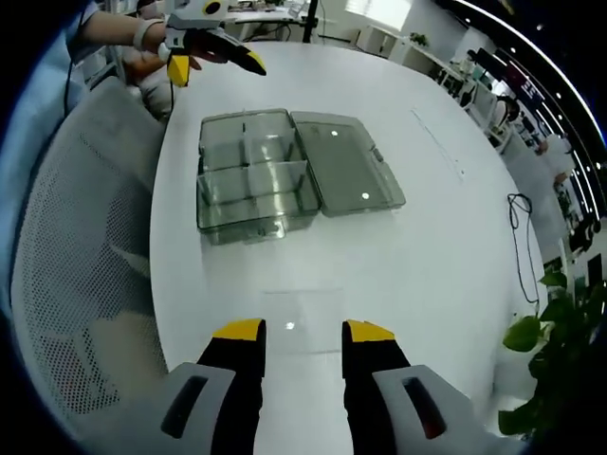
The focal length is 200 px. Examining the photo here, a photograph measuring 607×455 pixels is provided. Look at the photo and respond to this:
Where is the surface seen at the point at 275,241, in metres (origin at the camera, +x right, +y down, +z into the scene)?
(-0.031, 0.010, 0.212)

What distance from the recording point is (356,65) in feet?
1.588

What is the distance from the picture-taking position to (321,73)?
40.0 cm

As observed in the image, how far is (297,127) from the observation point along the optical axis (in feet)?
0.805

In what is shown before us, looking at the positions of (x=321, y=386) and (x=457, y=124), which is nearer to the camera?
(x=321, y=386)

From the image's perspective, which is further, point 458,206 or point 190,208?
point 458,206

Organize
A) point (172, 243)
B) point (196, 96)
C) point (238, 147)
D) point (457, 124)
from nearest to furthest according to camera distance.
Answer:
point (172, 243) < point (238, 147) < point (196, 96) < point (457, 124)

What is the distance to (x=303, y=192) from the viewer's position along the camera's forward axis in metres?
0.221

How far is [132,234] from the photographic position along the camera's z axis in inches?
7.58

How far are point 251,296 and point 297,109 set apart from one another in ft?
1.017

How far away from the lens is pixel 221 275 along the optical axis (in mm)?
188

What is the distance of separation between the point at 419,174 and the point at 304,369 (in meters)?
0.341

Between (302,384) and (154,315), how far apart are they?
18.0 centimetres

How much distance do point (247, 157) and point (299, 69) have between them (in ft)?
1.169

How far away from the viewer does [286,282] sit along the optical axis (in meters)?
0.198

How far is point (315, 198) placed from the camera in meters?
0.195

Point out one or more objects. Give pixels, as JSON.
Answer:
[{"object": "clear divider", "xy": [302, 318]}]

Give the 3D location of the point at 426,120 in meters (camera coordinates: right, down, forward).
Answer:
(0.332, -0.302, 0.409)
